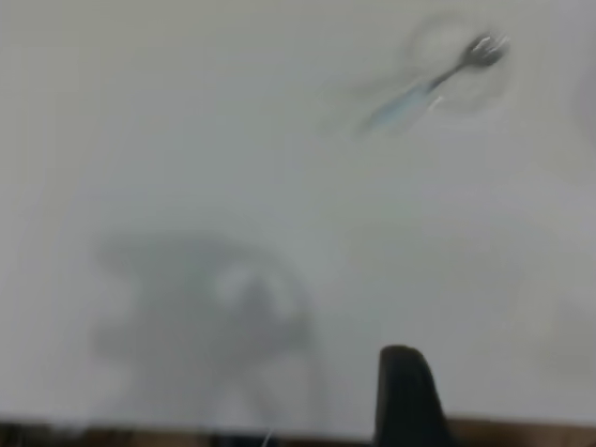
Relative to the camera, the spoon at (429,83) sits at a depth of 56 centimeters.
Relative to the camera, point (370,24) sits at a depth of 56 centimeters.
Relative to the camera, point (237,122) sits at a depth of 54 centimeters.
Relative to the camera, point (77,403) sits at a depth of 51 centimeters.
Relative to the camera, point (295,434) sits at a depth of 53 centimeters.
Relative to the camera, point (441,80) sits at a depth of 56 centimeters.
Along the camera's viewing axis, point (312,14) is 55 centimeters out.
